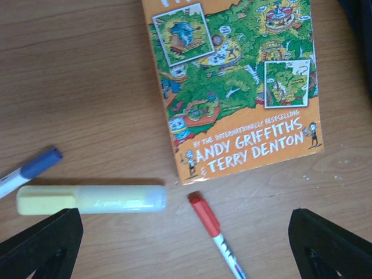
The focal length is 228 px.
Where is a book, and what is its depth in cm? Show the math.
Position in the image: (232, 81)
Edges: (161, 93), (316, 64)
Size in the image = √((316 − 161)² + (93 − 64)²) = 158 px
True size ≈ 13.2 cm
Distance from the camera = focal length × true size / size in the image = 228 × 13.2 / 158 = 19.0 cm
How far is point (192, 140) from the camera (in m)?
0.184
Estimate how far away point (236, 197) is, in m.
0.221
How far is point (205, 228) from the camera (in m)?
0.219
